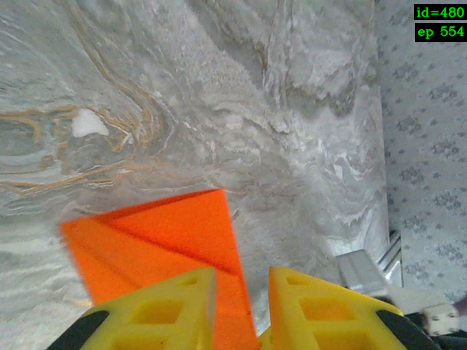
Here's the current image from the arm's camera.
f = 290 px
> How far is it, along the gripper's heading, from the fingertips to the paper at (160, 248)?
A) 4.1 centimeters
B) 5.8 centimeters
B
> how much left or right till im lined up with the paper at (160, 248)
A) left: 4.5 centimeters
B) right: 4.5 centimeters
A
